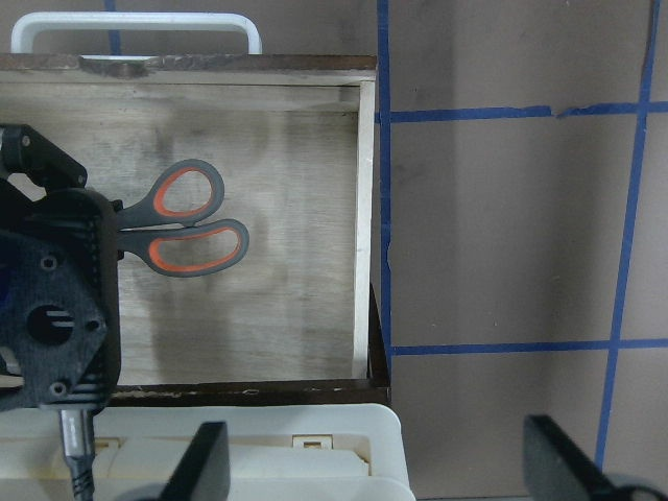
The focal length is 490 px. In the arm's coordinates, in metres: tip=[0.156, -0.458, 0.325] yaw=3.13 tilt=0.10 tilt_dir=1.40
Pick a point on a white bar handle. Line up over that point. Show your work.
White bar handle: pixel (33, 23)
Where the gripper would land: (359, 287)
Gap right in the image ≈ -0.213 m
Gap up in the image ≈ 0.180 m
Image right, in the arm's axes = (cos(yaw), sin(yaw)) = (cos(3.13), sin(3.13)) = (-1.000, 0.012)
Image up, in the arm's axes = (-sin(yaw), cos(yaw)) = (-0.012, -1.000)
Move = gap right × image right + gap up × image up = -0.213 × (-1.000, 0.012) + 0.180 × (-0.012, -1.000) = (0.211, -0.183) m
New position = tip + move = (0.156, -0.458) + (0.211, -0.183) = (0.367, -0.641) m
Length of the move = √(0.211² + (-0.183)²) = 0.279 m
Lined up before the move (within 0.02 m)? 0.279 ≥ 0.02, so no
